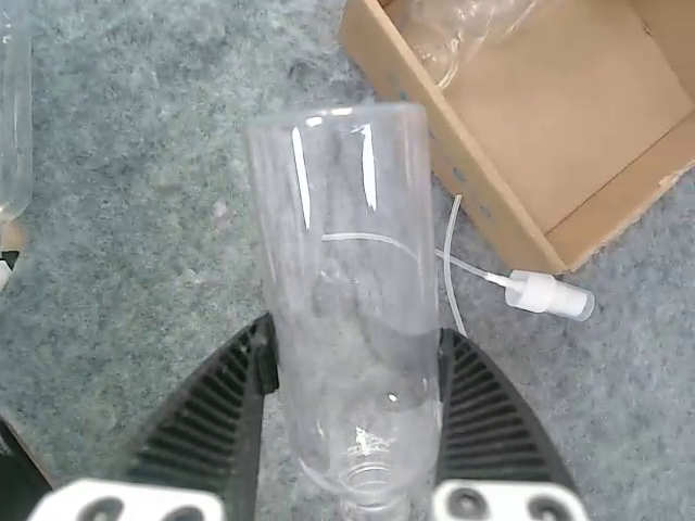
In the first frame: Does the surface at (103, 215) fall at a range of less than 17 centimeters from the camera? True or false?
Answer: false
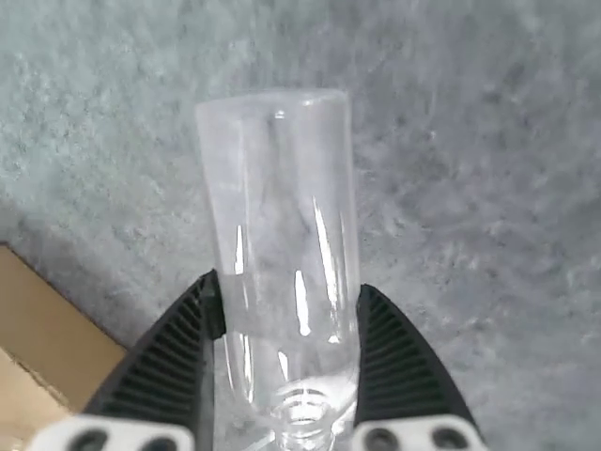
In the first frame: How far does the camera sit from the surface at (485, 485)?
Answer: Roughly 7.8 centimeters from the viewpoint.
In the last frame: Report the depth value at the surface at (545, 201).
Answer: Close to 16.8 centimeters.
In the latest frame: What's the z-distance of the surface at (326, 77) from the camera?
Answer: Close to 19.4 centimeters.
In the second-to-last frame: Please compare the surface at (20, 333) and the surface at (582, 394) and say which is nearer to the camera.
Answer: Looks like the surface at (20, 333).
